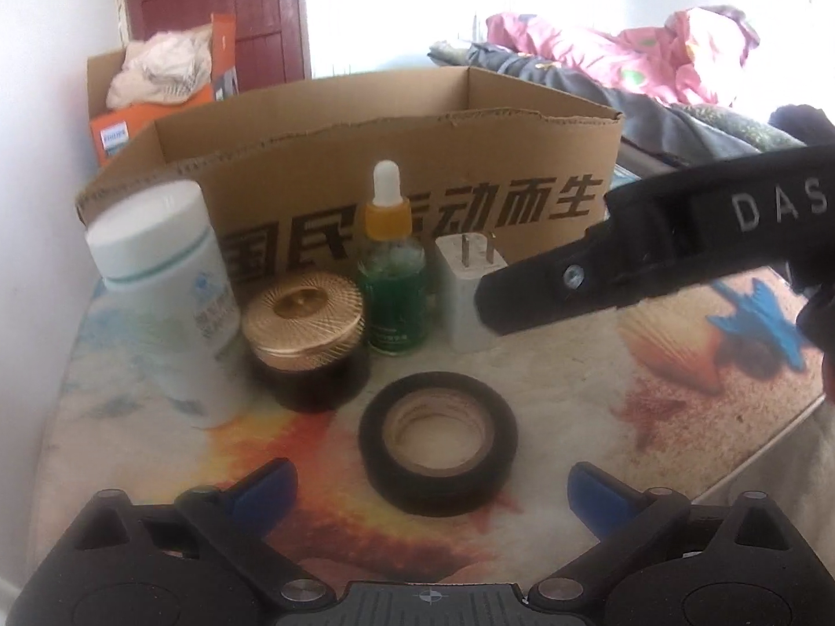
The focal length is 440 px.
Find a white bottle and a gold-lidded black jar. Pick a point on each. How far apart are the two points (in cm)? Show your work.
White bottle: pixel (165, 282), depth ≈ 12.9 cm
Gold-lidded black jar: pixel (307, 340), depth ≈ 16.5 cm
Gap across the image ≈ 4.8 cm
Depth gap = 16.5 − 12.9 = 3.6 cm
Straight-line distance = √(gap across the image² + depth gap²) = √(4.8² + 3.6²) = 6.0 cm
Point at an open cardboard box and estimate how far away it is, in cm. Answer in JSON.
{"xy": [431, 172], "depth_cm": 19.0}
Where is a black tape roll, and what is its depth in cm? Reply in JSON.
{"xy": [437, 445], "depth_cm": 17.8}
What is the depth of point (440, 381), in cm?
18.9
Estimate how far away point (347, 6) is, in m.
1.402
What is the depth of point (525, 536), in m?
0.151
